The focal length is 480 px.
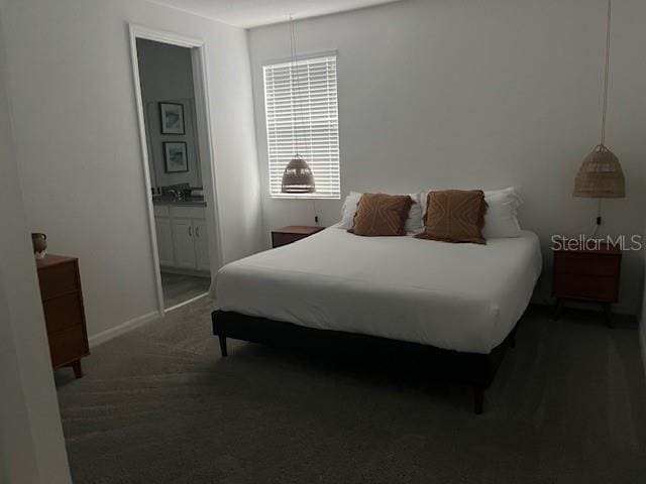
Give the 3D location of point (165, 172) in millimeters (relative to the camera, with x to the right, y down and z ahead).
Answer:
(-1954, -855, 5965)

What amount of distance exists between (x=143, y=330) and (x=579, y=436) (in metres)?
3.14

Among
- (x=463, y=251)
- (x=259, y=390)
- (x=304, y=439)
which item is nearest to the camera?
(x=304, y=439)

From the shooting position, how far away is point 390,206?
13.6ft

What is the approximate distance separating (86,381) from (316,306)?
1587 mm

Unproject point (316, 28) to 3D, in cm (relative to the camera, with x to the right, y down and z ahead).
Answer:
(-6, -209, 471)

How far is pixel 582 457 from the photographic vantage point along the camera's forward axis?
2170 mm

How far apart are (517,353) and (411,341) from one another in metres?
1.06

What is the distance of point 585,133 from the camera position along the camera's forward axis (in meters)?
3.79

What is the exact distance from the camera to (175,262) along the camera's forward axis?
5543mm

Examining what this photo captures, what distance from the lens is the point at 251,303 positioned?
3.09m

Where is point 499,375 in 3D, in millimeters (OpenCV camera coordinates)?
(1075, 816, 2943)

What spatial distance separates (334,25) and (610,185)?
2.82 m

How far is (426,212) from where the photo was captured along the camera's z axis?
407cm

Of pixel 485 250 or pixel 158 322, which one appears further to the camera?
pixel 158 322

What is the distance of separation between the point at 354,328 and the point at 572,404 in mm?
1238

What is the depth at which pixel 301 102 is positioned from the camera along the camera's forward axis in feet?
16.4

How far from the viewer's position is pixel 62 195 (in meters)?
3.35

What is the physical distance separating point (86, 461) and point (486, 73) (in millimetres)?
3939

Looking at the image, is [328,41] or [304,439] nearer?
[304,439]

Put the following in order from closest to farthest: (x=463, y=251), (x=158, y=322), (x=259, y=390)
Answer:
1. (x=259, y=390)
2. (x=463, y=251)
3. (x=158, y=322)

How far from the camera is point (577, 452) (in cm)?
221

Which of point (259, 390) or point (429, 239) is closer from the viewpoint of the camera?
point (259, 390)
